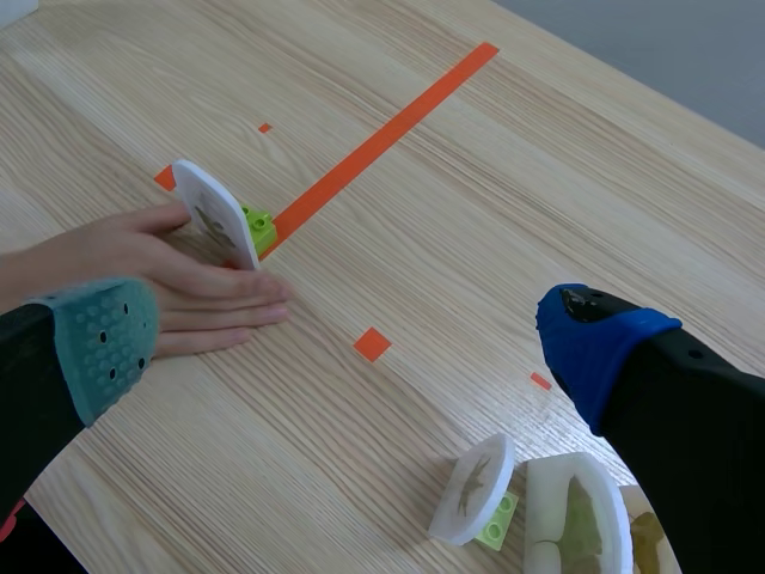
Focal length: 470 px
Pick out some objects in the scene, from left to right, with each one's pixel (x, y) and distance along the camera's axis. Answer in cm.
orange tape strip: [165, 178]; 37.9 cm
green toy brick: [263, 231]; 34.3 cm
orange tape strip: [353, 165]; 39.9 cm
orange tape strip: [372, 344]; 33.2 cm
green toy brick: [494, 533]; 28.4 cm
white container: [577, 521]; 22.8 cm

